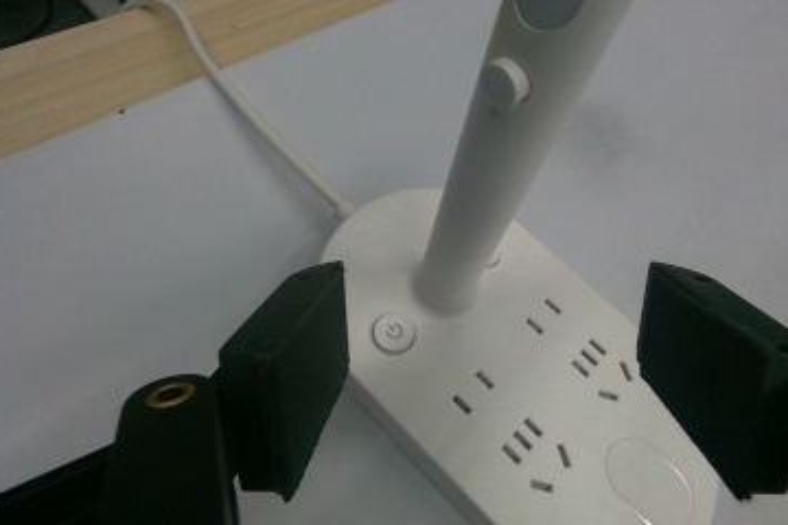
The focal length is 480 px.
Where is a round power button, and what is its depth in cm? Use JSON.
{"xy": [392, 333], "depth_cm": 17.5}
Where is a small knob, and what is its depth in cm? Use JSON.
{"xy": [504, 84], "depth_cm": 8.9}
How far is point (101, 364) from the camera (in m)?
0.182
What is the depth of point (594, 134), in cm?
29.2
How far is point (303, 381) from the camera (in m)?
0.076
